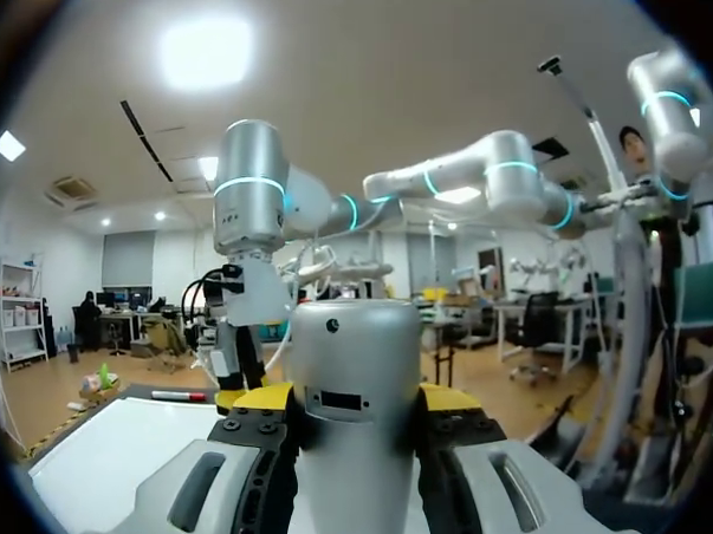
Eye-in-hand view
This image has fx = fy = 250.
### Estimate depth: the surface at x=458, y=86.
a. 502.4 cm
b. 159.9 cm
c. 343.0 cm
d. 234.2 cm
b.

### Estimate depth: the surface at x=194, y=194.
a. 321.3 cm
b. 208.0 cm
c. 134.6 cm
a.

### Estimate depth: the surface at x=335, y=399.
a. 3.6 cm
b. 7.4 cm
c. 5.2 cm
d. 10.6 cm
b.

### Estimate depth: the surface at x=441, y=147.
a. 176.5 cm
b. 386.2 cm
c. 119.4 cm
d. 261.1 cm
d.

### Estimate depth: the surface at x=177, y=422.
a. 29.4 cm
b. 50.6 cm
a.

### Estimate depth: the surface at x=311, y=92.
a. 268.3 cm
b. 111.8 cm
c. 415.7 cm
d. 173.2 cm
d.

